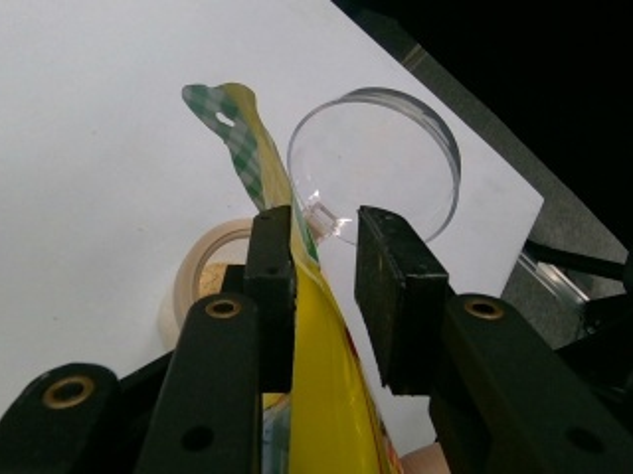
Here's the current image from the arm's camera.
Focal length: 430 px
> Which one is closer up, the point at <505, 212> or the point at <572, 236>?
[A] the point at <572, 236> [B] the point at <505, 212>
[B]
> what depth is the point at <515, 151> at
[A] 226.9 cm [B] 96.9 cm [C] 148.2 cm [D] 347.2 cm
[C]
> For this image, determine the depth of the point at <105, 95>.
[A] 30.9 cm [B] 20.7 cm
[A]
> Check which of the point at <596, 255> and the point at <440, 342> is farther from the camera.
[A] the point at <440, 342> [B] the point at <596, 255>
[B]
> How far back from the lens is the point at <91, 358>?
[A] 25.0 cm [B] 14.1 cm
[A]
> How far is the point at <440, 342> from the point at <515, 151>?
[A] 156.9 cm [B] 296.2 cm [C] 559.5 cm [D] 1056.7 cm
[A]
